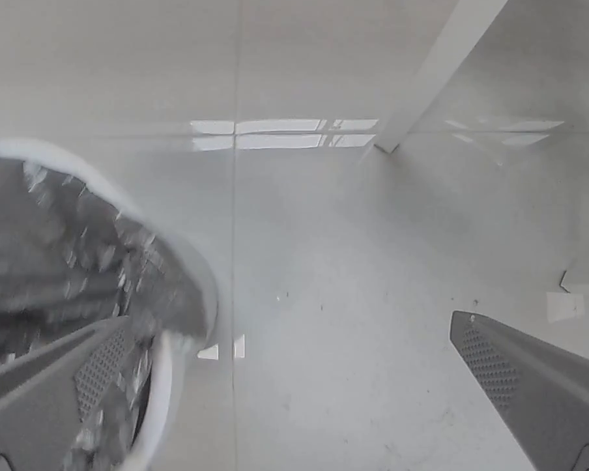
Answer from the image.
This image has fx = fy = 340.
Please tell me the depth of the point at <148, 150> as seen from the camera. About 416 millimetres.
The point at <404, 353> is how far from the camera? The depth is 403 millimetres.
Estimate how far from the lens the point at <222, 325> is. The depth is 401 millimetres.
